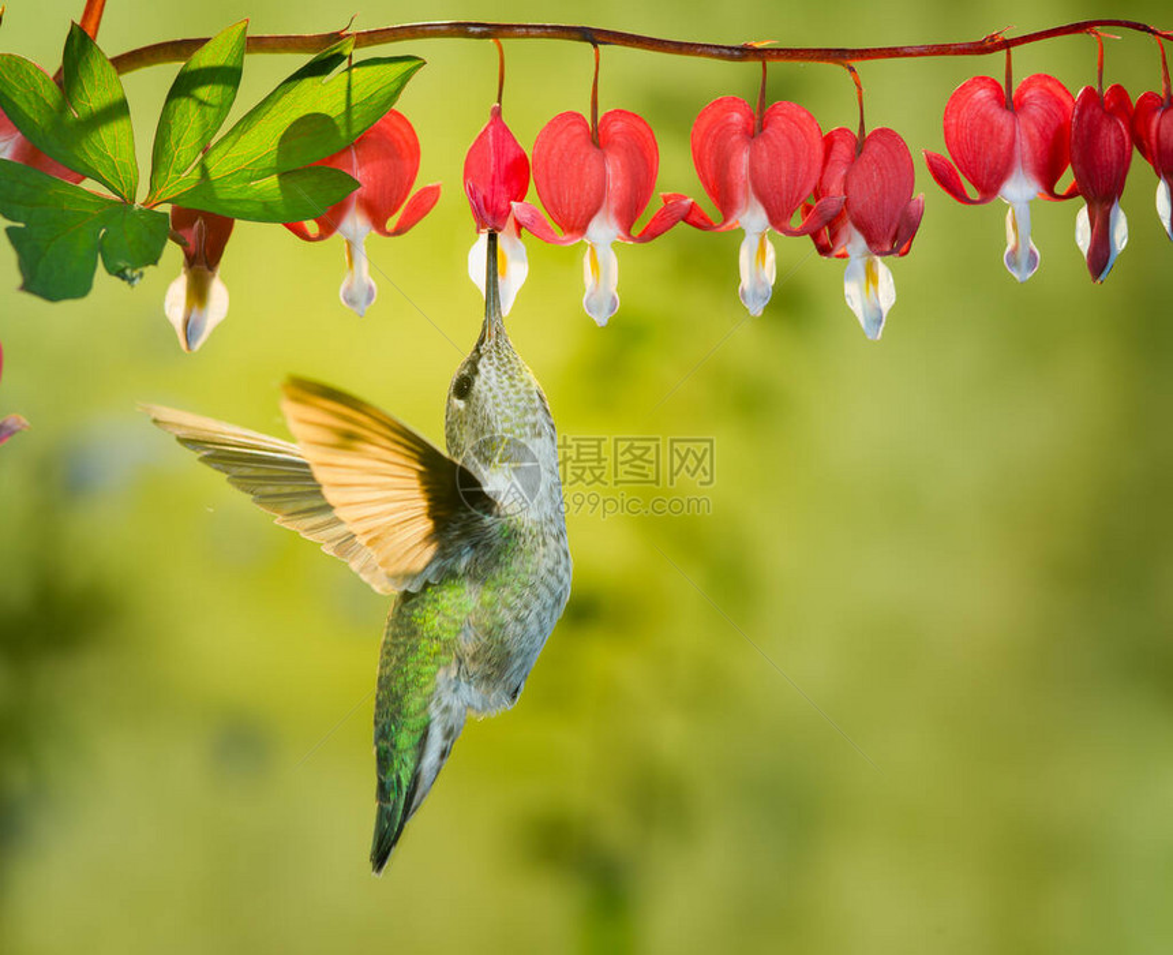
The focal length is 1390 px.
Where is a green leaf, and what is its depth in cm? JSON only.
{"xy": [300, 123], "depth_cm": 18.7}
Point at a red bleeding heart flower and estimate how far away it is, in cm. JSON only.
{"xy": [596, 194], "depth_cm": 21.4}
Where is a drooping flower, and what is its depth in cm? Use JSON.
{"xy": [757, 183], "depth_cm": 21.5}
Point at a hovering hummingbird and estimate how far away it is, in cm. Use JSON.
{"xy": [423, 539], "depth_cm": 20.6}
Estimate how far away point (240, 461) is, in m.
0.200
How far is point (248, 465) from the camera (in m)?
0.201
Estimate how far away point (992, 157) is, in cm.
22.1
